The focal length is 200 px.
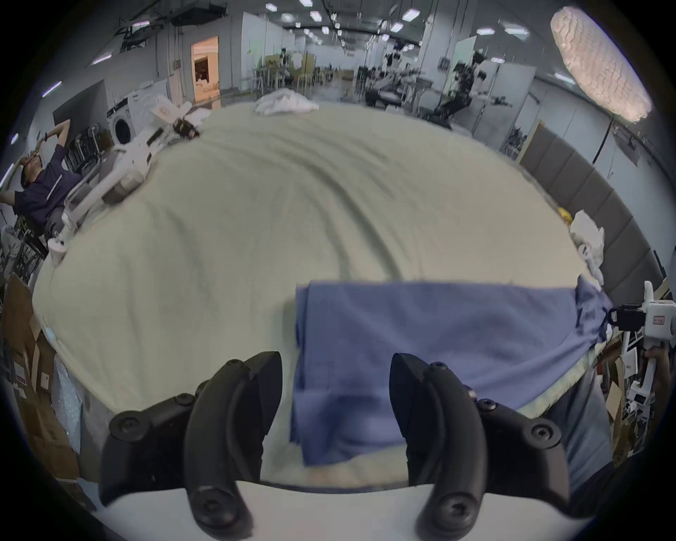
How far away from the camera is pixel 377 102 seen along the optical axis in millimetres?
2774

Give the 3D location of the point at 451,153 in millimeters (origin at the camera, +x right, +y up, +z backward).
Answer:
(351, 363, -483)

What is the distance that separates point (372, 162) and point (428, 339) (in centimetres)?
31.4

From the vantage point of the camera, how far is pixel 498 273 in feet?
0.724

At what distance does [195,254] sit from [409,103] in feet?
14.896

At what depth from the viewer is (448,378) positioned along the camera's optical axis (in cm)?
6.4

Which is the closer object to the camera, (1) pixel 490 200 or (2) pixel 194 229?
(2) pixel 194 229

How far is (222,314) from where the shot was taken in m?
0.153

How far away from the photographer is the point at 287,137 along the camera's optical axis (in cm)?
37.0

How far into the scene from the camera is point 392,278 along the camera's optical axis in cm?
19.3

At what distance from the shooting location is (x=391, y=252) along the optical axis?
212mm

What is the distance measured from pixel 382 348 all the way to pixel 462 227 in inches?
9.00

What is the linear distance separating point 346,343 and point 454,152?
670 mm

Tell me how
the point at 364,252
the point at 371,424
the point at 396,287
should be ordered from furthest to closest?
the point at 364,252 → the point at 396,287 → the point at 371,424

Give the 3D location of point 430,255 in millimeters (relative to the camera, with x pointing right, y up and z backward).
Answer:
(108, 18, -217)

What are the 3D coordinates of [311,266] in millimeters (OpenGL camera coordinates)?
(-26, 4, -191)

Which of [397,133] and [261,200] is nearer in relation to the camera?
[261,200]

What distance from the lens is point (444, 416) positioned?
4.8cm

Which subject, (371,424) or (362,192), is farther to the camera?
(362,192)

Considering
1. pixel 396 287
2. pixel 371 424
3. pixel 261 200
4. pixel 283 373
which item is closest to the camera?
pixel 371 424

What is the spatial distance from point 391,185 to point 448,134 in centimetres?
76.7

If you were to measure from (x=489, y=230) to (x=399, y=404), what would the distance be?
32.8 centimetres

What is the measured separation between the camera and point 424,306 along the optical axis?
17.1 cm
